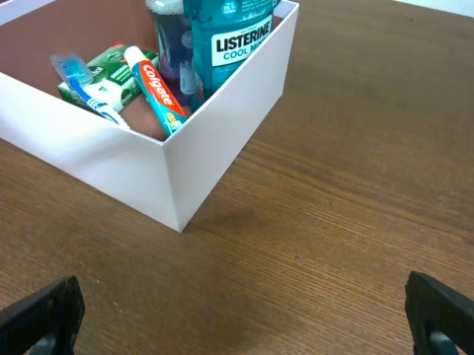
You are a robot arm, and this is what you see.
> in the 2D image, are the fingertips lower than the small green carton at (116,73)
yes
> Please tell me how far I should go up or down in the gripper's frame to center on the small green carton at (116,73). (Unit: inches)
1.4 in up
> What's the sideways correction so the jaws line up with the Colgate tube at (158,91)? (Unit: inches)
2.7 in to the left
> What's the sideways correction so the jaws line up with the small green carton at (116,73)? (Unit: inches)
4.5 in to the left
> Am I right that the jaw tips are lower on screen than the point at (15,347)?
no
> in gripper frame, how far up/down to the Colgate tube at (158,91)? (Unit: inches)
0.9 in up
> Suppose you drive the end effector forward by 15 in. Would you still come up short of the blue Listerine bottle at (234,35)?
no
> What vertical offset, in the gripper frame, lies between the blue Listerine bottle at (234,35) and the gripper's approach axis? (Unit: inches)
2.7 in up
